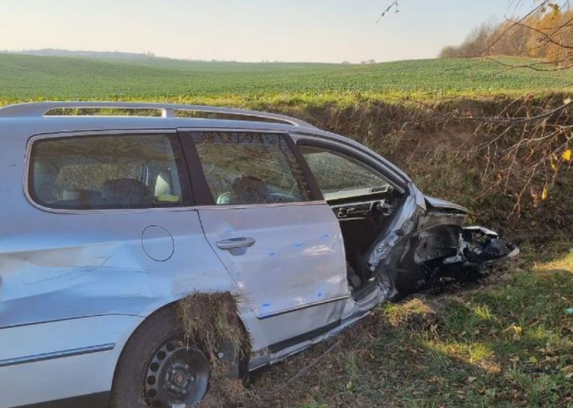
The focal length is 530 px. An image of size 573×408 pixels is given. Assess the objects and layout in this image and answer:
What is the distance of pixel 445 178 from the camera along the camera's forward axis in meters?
9.81

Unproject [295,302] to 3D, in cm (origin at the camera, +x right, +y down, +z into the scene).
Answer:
(6, 64, 350)

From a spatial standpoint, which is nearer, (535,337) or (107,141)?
(107,141)

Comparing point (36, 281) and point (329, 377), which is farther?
point (329, 377)

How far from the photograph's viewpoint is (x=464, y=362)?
12.3 ft

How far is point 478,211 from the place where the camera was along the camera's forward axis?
9.19 metres

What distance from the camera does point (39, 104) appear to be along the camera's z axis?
3111 millimetres

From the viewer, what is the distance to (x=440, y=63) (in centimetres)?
3672

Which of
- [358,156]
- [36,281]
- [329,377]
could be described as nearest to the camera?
[36,281]

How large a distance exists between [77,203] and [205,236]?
2.32ft

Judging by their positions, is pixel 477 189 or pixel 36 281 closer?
pixel 36 281

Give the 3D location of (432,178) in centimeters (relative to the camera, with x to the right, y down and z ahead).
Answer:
(271, -47, 986)

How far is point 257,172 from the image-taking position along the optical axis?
12.1 feet

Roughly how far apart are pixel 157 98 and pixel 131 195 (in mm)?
14814

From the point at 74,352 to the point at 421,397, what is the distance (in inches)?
82.5

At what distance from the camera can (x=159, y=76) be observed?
146 ft

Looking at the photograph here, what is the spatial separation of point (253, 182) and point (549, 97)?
9345mm

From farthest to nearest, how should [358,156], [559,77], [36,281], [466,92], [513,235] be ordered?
[466,92], [513,235], [559,77], [358,156], [36,281]

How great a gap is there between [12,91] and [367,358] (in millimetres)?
28950

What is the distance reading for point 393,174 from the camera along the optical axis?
4.59 m

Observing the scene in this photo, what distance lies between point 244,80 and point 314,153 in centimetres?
2979

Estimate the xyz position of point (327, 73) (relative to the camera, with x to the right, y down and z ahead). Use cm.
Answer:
(260, -827, 3366)

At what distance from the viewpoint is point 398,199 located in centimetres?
482
